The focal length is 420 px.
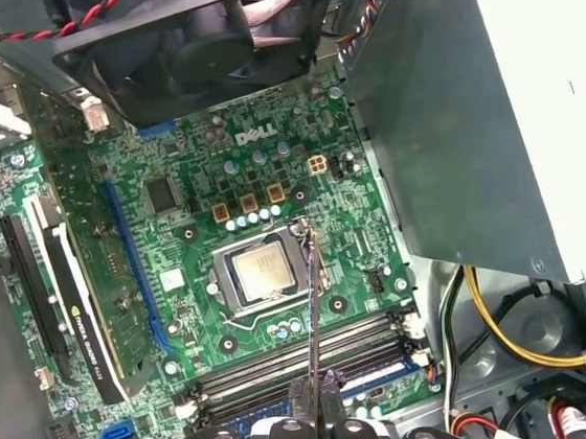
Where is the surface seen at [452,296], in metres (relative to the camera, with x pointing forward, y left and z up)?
(0.265, -0.102, -0.049)

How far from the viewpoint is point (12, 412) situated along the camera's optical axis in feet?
0.75

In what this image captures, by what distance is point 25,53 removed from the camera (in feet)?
0.57

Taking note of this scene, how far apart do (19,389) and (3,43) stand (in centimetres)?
19.4

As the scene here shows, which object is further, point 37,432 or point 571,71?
point 37,432

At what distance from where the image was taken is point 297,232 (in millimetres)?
265

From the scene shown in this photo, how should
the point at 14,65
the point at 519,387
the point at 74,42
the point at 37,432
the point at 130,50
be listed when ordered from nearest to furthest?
the point at 74,42 → the point at 130,50 → the point at 14,65 → the point at 37,432 → the point at 519,387

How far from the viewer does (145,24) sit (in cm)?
12.3

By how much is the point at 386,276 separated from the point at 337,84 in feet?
0.42

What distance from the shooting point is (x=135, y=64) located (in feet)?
0.54

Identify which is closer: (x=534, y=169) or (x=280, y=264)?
(x=534, y=169)

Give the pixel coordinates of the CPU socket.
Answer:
(260, 273)

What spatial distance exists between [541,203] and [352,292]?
0.15 metres

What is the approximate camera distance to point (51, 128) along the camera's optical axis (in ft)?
0.68

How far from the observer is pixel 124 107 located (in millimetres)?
182

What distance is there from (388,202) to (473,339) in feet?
0.37

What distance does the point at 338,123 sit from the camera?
0.891ft

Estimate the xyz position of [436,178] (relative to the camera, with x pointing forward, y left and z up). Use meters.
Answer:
(0.204, -0.070, 0.020)
